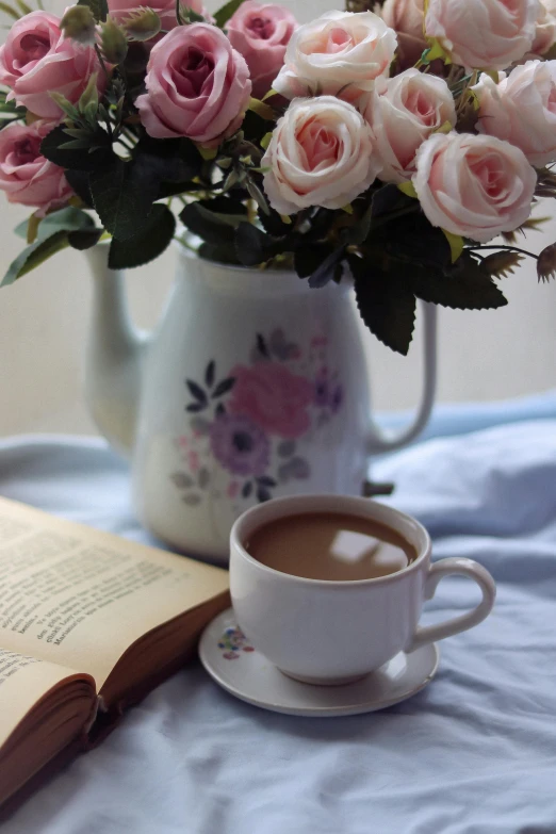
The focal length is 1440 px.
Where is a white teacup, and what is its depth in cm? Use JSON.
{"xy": [343, 608], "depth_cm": 64.9}
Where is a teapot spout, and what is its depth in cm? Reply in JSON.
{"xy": [113, 357], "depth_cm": 81.7}
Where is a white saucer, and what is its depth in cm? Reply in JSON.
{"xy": [299, 696], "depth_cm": 67.8}
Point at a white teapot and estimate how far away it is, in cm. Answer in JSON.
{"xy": [236, 395], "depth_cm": 75.6}
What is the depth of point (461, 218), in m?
0.613
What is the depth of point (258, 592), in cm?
66.2
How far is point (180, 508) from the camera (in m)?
0.783
